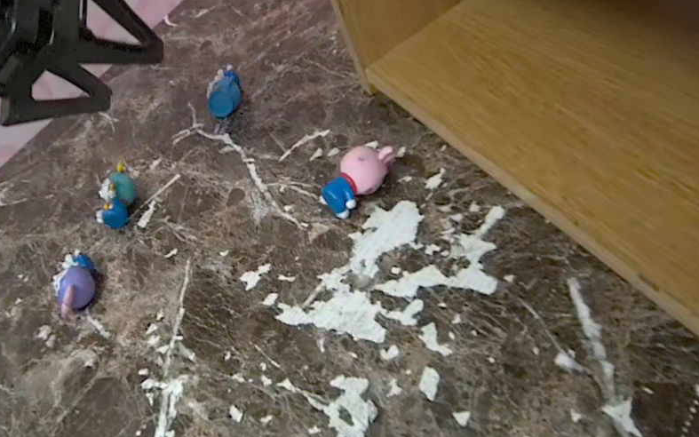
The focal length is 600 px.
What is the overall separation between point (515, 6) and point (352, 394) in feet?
0.899

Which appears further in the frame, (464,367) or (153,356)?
(153,356)

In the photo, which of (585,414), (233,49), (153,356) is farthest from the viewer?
(233,49)

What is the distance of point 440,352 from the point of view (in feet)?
1.008

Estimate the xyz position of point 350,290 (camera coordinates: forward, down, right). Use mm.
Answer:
(349, 38, -2)

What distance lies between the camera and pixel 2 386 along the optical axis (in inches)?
15.42

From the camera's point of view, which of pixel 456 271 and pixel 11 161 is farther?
pixel 11 161

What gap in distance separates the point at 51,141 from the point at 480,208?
0.479 metres

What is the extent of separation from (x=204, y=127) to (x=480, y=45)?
0.778 feet

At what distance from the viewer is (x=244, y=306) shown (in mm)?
366

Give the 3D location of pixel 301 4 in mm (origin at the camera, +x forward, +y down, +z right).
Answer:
(600, -200, -52)

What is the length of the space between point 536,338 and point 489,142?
0.111 meters

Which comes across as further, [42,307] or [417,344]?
[42,307]

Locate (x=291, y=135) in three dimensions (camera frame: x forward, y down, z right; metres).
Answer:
(0.463, -0.060, -0.048)

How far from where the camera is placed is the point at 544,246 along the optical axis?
328 mm

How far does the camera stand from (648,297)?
0.283 m

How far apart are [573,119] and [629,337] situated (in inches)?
4.58

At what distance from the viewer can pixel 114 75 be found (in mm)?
657

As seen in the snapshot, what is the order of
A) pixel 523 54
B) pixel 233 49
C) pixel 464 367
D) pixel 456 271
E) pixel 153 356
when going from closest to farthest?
pixel 464 367, pixel 456 271, pixel 153 356, pixel 523 54, pixel 233 49

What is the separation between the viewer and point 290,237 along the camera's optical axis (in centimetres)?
39.3

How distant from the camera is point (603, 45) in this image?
380 mm

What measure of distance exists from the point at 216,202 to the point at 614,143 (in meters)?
0.259

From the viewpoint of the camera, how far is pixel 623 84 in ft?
1.163
